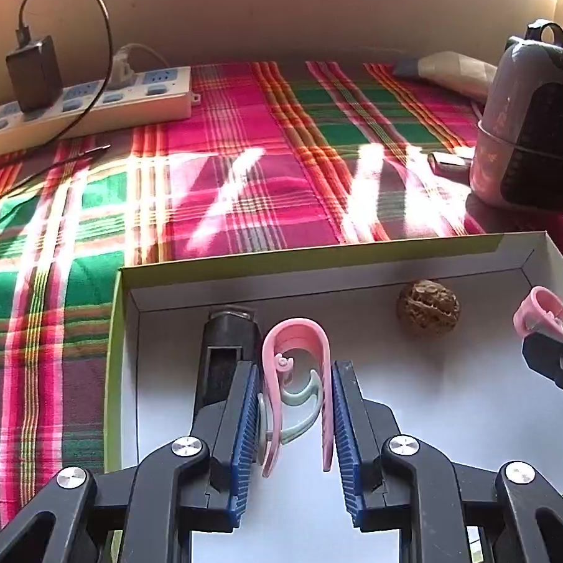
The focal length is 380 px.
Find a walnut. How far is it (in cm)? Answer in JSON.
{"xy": [425, 305], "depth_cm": 17.0}
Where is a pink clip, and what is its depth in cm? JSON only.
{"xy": [298, 333], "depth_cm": 12.0}
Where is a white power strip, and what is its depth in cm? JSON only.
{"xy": [160, 94], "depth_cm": 29.0}
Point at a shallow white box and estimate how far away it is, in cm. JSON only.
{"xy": [464, 392], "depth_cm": 16.9}
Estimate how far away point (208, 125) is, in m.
0.304
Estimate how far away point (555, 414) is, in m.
0.161
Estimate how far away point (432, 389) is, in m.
0.170
